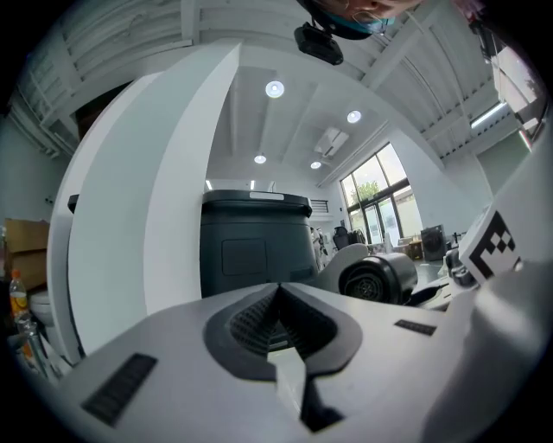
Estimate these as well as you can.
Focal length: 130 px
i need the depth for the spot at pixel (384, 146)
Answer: 411.8 centimeters
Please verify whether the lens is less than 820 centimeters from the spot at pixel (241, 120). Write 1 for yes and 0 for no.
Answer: 1
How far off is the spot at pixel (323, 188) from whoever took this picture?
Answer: 719.6 centimeters
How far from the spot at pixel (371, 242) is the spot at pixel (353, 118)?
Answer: 522.0 centimeters
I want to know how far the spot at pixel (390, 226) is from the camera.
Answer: 433.1 centimeters
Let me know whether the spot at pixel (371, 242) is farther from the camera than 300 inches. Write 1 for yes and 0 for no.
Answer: 0
